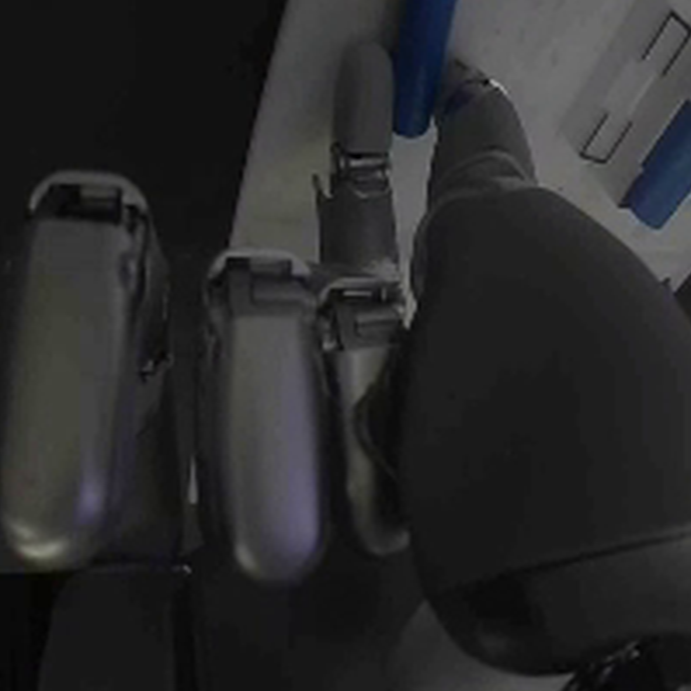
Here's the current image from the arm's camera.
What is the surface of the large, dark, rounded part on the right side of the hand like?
It looks plain and smooth, with no evident pattern.

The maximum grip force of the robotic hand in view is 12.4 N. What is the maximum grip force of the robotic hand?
The maximum grip force of the robotic hand is 12.4 N.

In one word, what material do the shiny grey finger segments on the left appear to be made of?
Metal

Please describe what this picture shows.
The picture shows a close, dimly lit view of a dark robotic hand with jointed fingers above a pale surface, with blue rod-like objects near the top and right.

What's the depth to the blue bar located at (432, 12)?
9.8 centimetres.

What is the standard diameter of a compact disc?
A standard compact disc is 12 centimetres in diameter.

